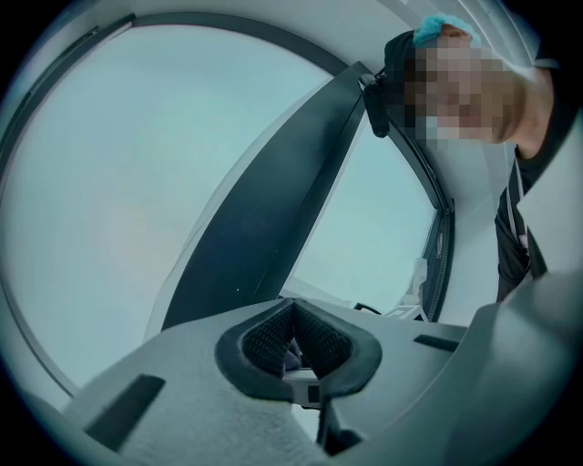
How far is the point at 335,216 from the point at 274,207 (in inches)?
12.05

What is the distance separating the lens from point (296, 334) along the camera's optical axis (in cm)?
9.7

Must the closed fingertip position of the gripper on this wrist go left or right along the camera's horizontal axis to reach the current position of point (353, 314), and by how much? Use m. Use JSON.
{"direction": "right", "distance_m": 0.032}

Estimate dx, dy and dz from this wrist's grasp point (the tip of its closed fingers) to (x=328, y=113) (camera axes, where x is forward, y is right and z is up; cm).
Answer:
(7.0, 5.4, 25.0)

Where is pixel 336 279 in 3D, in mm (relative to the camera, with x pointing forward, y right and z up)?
(431, 152, -159)

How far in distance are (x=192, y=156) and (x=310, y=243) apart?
1.278ft

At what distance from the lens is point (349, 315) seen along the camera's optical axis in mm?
75

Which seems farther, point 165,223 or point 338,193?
point 338,193

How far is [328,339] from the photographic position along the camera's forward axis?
0.219 ft

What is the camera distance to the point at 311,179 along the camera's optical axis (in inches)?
6.52

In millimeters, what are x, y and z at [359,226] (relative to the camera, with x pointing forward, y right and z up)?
(441, 235, 21)

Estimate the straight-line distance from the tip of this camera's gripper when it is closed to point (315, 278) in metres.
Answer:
0.319

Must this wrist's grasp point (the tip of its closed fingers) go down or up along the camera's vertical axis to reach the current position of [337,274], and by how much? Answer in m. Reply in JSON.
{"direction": "down", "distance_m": 0.087}

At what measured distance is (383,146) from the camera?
45.4 cm

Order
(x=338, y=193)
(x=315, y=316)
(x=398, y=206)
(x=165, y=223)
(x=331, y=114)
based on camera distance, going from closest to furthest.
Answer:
1. (x=315, y=316)
2. (x=331, y=114)
3. (x=165, y=223)
4. (x=338, y=193)
5. (x=398, y=206)

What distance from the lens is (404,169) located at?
501mm

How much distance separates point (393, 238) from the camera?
0.504 meters

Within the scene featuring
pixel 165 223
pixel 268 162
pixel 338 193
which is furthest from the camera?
pixel 338 193

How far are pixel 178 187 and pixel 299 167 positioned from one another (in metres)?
0.298

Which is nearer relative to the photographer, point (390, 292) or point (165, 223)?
point (165, 223)

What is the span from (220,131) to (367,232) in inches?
21.80

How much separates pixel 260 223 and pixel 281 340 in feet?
0.359

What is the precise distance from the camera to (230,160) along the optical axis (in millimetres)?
301

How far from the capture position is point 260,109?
316mm

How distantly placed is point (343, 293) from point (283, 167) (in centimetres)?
46.0

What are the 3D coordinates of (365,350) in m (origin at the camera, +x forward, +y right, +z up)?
(0.043, 0.032, -0.050)
